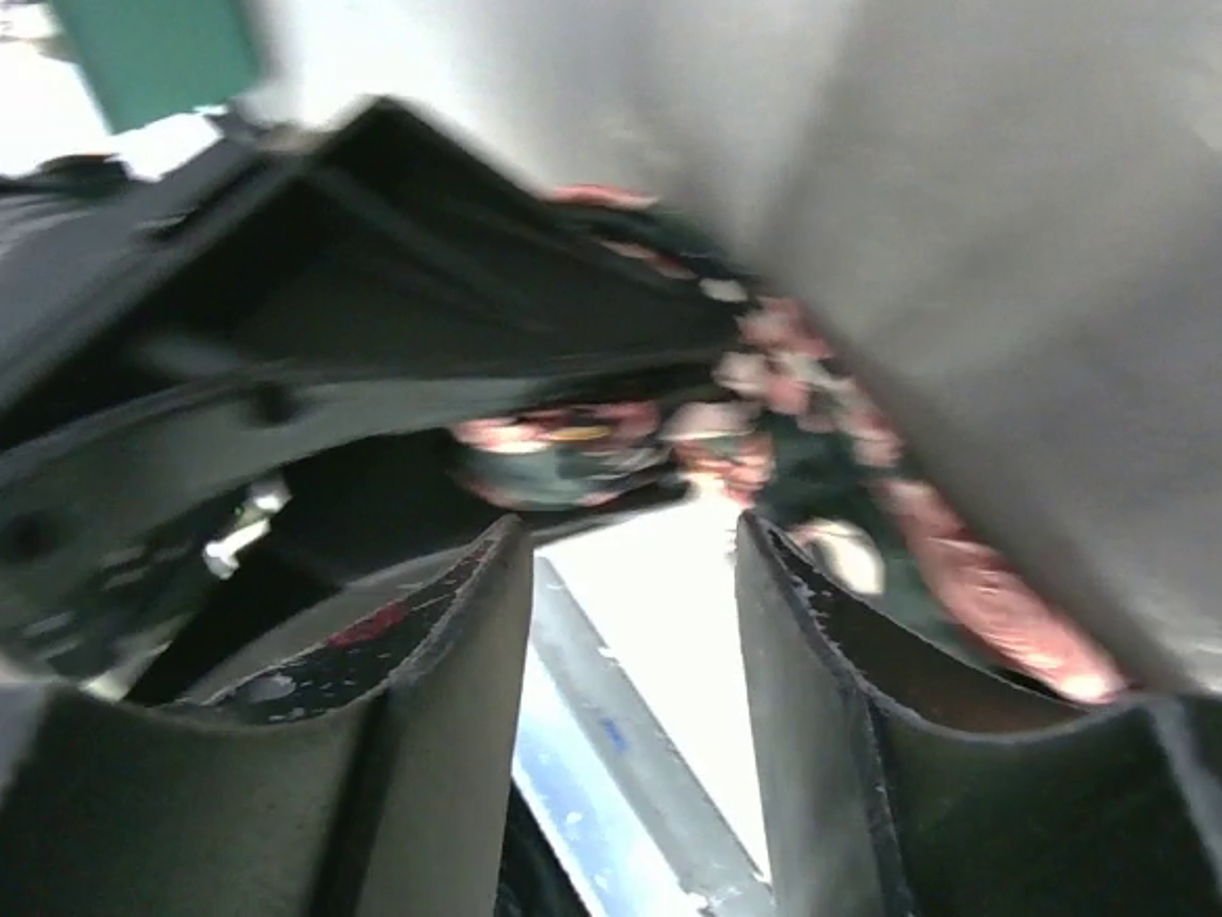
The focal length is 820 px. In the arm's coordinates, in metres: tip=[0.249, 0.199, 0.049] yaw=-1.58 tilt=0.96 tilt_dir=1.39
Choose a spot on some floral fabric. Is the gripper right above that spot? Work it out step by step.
Floral fabric: pixel (783, 430)
Spot straight below the gripper: (763, 464)
Gap right in the image ≈ 0.004 m
Gap up in the image ≈ 0.012 m
Image right, in the arm's axes = (cos(yaw), sin(yaw)) = (cos(-1.58), sin(-1.58)) = (-0.009, -1.000)
Image up, in the arm's axes = (-sin(yaw), cos(yaw)) = (1.000, -0.009)
Move = gap right × image right + gap up × image up = 0.004 × (-0.009, -1.000) + 0.012 × (1.000, -0.009) = (0.012, -0.004) m
New position = tip + move = (0.249, 0.199) + (0.012, -0.004) = (0.261, 0.195) m
Distance to move = √(0.012² + (-0.004)²) = 0.013 m
Lined up (within 0.02 m)? 0.013 < 0.02, so yes
